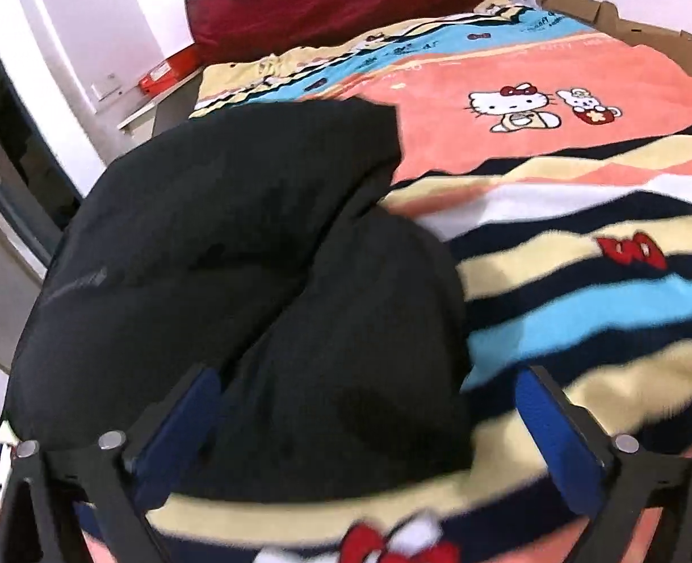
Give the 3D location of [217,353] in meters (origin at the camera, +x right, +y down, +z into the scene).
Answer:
(-0.068, 0.038, 0.172)

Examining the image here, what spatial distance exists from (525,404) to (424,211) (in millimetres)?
299

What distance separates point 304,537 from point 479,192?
35.7cm

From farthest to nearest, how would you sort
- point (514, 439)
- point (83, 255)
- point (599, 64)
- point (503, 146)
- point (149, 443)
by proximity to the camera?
point (599, 64) → point (503, 146) → point (83, 255) → point (514, 439) → point (149, 443)

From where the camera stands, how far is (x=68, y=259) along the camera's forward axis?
8.88 inches

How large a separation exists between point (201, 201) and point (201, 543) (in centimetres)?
24.5

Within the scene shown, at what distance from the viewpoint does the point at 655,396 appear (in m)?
0.14

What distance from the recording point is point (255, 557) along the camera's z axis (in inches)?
6.94

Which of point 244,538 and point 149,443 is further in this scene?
point 244,538

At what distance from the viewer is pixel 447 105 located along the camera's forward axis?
556 mm

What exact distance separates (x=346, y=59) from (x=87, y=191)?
3.993 ft

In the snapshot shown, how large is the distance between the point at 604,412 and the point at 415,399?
0.12 meters

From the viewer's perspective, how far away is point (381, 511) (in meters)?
0.18

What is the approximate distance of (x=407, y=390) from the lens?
150 mm

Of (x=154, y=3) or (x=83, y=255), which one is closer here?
(x=83, y=255)

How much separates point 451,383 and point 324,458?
6.9cm

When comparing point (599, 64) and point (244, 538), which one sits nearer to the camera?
point (244, 538)

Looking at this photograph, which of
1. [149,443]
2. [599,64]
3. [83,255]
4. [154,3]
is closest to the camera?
[149,443]

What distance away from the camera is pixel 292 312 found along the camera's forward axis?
18.9cm

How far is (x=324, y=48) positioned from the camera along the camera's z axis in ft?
3.89

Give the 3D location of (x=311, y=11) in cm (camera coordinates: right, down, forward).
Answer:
(-16.3, -111.7, 114.0)

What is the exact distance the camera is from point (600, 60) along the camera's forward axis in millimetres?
488

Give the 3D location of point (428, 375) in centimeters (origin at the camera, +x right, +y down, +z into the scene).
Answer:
(3.7, 4.3, 15.2)
